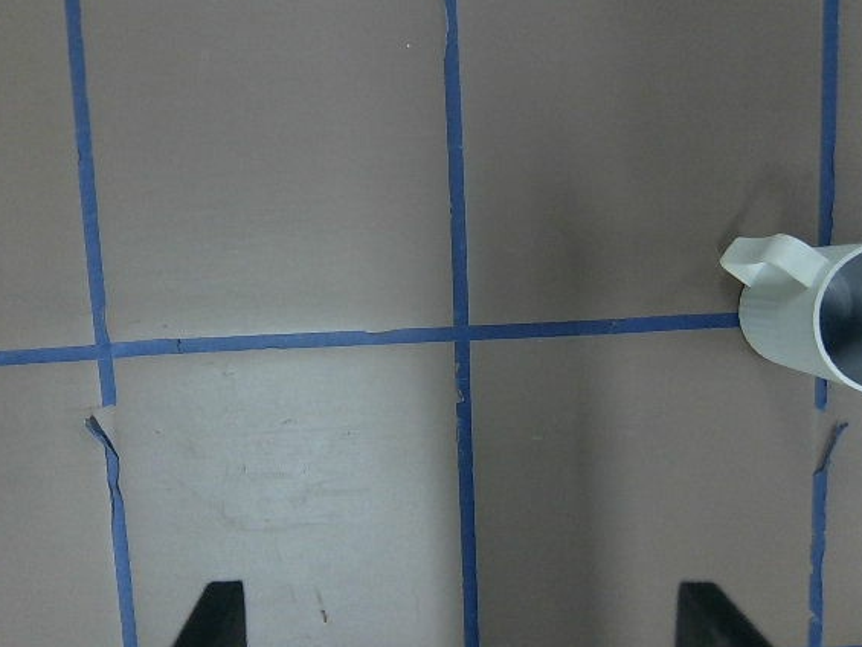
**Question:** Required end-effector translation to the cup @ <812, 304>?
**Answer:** right by 8.0 in, up by 2.1 in, forward by 8.8 in

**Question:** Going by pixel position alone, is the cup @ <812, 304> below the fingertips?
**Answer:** no

